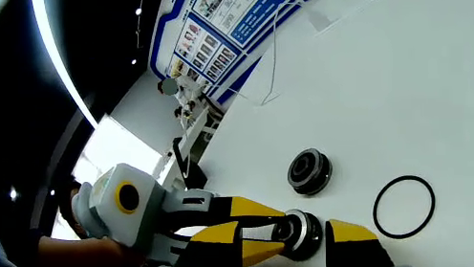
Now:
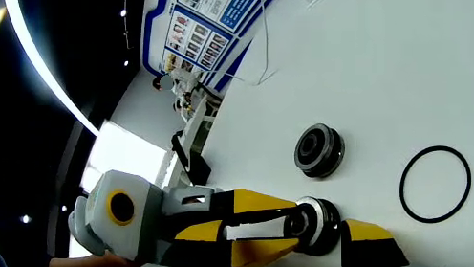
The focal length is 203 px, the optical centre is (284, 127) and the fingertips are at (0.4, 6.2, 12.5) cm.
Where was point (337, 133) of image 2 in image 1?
[327, 158]
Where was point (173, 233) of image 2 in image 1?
[172, 229]
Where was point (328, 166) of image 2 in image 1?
[315, 185]
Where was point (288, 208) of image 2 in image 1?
[277, 216]
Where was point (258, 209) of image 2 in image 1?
[252, 214]
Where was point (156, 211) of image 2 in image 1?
[157, 207]
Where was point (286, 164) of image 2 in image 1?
[278, 180]
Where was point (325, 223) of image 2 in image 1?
[308, 232]
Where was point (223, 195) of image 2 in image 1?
[221, 200]
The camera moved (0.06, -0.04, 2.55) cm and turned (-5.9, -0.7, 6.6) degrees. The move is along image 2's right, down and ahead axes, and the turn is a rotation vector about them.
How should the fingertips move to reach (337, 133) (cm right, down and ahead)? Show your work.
In image 1: (327, 158)
Lens distortion: small
Without the rotation = (327, 158) rotated by (5.9, 0.7, -6.6) degrees = (331, 132)
Parallax in x = 331 - 337 = -6 px, too small to triangulate
Depth ≈ 16.2 cm
Right of the camera ≈ 4.4 cm
Down from the camera ≈ 0.5 cm
Offset = (right, down, depth) - fingertips = (4.4, 0.5, 16.2) - (0.4, 6.2, 12.5) = (4.0, -5.7, 3.7) cm
Between the fingers? no
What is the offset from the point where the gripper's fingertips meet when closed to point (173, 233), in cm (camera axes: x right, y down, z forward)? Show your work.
In image 1: (172, 229)
Lens distortion: too large to triangulate
Depth ≈ 14.9 cm
Right of the camera ≈ -10.3 cm
Down from the camera ≈ 9.9 cm
Offset = (right, down, depth) - fingertips = (-10.3, 9.9, 14.9) - (0.4, 6.2, 12.5) = (-10.7, 3.7, 2.4) cm
Between the fingers? no
